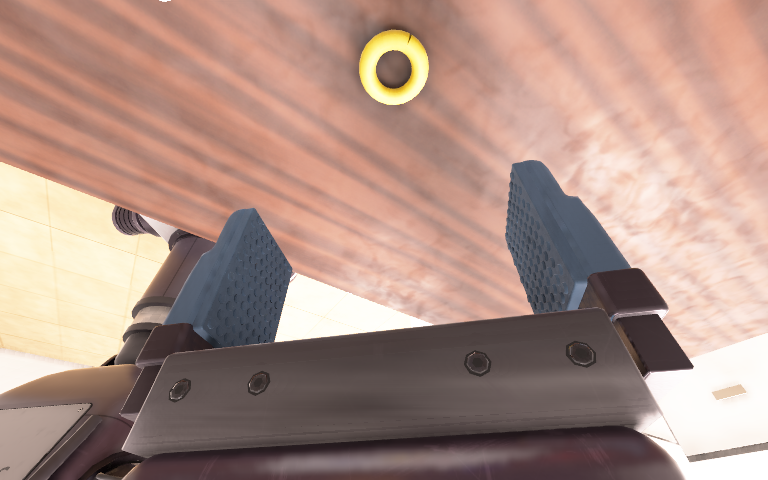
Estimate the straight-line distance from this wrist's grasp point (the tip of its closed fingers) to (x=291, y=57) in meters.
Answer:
0.215

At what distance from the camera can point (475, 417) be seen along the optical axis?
5.3 centimetres

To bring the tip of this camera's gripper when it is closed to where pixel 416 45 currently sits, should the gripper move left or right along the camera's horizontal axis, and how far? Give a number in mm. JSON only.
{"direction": "right", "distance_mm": 24}

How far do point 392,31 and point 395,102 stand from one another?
0.053 metres

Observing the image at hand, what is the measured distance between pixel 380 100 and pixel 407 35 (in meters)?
0.053

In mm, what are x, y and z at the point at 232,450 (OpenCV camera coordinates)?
(-28, 39, 60)

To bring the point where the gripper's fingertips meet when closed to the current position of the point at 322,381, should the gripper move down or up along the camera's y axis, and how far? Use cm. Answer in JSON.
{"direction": "down", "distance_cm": 3.4}

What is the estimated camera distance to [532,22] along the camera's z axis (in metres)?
0.252

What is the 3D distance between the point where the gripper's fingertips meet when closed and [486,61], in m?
0.217

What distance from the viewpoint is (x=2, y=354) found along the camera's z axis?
2539mm

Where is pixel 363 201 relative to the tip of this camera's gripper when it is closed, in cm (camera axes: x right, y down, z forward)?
(-2.5, -3.8, 24.5)

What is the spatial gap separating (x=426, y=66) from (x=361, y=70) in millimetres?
53

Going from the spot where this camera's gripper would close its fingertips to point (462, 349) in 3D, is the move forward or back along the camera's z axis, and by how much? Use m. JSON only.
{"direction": "back", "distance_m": 0.069}

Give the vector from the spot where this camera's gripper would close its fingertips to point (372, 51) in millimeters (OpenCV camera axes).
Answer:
(-10, -141, 123)

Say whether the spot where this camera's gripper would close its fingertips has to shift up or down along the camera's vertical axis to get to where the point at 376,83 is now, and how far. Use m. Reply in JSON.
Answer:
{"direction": "up", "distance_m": 0.125}

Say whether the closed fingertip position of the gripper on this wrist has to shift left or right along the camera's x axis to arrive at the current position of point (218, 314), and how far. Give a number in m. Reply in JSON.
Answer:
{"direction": "left", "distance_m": 0.049}

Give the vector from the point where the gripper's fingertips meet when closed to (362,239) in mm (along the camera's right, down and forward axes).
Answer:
(-29, 6, 289)

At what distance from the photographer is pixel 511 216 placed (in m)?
0.119

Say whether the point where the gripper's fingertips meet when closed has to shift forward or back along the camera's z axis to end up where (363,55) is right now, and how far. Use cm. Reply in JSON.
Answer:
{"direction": "forward", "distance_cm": 12.7}

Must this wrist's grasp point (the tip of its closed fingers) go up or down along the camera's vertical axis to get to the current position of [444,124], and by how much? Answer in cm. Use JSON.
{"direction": "up", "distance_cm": 10.4}
